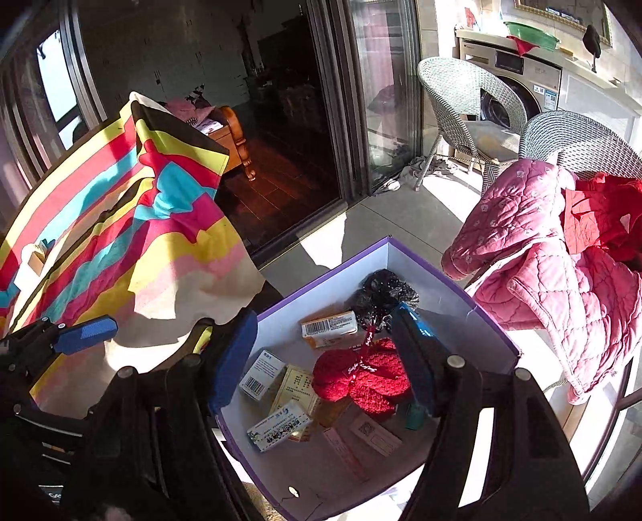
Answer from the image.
how about the spot at pixel (368,280), is it farther than 60 centimeters from the camera -> No
In this picture, how far from the camera is the spot at pixel (251,235)? -> 125 centimeters
The spot at pixel (328,309) or the spot at pixel (258,65): which one is farther away from the camera? -> The spot at pixel (258,65)
